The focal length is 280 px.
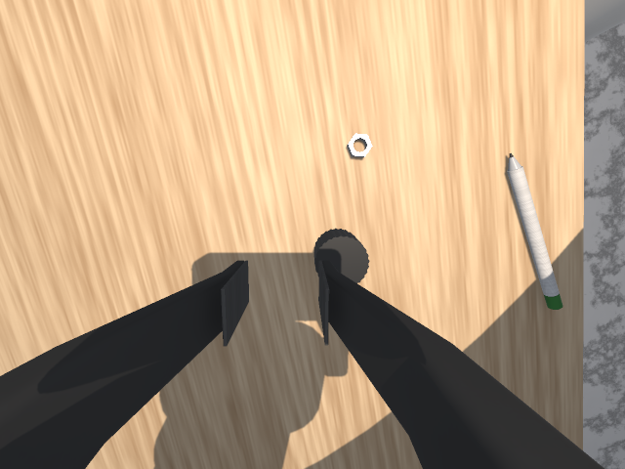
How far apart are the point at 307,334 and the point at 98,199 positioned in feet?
0.54

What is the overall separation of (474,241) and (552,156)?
0.232ft

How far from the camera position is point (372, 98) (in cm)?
16.8

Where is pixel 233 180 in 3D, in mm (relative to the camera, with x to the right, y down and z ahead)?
(-50, -35, 175)

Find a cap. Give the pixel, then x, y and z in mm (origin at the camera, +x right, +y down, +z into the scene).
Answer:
(342, 253), at (17, 11, 154)

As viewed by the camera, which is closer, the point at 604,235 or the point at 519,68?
the point at 519,68

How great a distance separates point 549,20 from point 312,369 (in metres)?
0.27

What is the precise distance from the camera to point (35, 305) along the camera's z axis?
188 millimetres

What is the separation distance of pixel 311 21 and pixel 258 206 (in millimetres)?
113

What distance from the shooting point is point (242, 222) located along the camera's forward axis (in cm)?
18.0

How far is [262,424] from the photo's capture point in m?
0.21

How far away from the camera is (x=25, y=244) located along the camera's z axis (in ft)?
0.59

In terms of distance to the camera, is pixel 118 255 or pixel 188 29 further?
pixel 118 255

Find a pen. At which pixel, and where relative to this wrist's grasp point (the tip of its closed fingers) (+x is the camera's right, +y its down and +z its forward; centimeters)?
(533, 234), offset (15.6, -2.5, 3.2)

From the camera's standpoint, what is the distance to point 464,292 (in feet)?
0.62

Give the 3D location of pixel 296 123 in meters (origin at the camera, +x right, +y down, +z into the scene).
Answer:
(-0.010, -0.068, 0.170)

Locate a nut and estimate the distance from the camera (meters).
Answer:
(364,141), 0.168 meters

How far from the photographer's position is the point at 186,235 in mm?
181

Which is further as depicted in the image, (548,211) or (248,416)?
(248,416)

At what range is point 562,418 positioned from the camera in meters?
0.21
